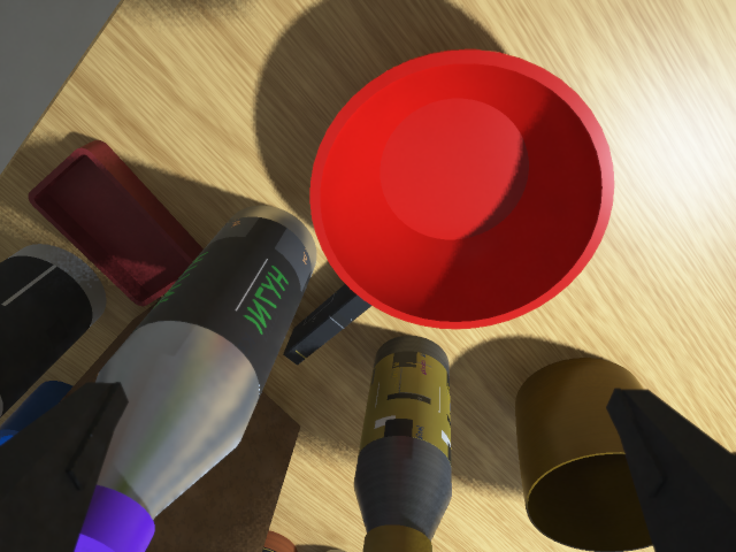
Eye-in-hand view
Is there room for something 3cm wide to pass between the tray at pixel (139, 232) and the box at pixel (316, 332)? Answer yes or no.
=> Yes
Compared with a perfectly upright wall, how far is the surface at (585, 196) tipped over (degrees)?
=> 16
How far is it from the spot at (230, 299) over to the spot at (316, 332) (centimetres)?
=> 9
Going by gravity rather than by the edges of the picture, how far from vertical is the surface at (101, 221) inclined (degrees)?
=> 90
